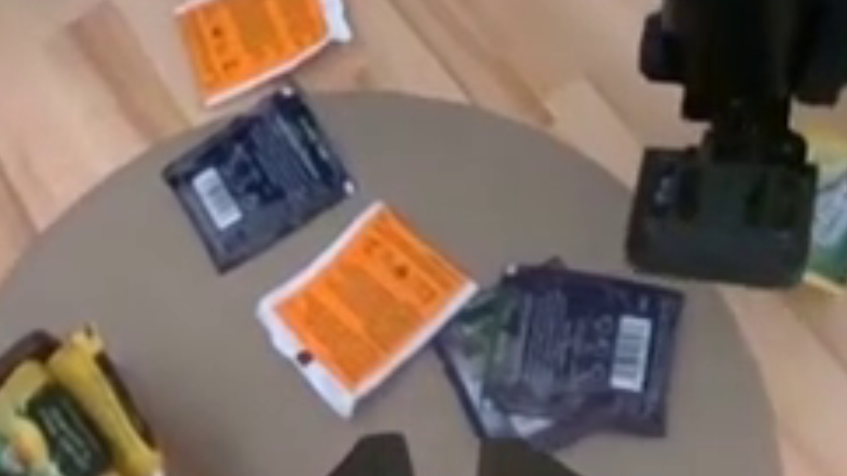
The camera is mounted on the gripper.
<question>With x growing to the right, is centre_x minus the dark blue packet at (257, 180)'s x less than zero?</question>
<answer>no</answer>
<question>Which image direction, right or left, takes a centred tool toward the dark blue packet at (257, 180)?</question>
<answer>left</answer>
